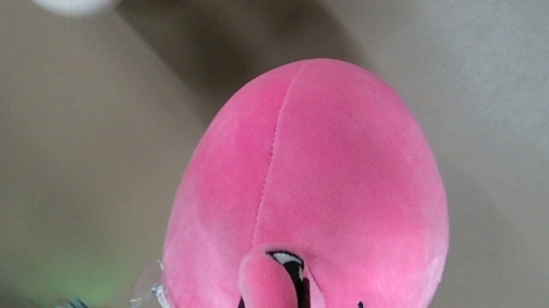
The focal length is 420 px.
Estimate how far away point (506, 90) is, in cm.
38.2
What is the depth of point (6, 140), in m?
0.553
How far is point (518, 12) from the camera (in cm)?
36.0
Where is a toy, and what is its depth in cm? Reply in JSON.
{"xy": [311, 173], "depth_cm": 17.2}
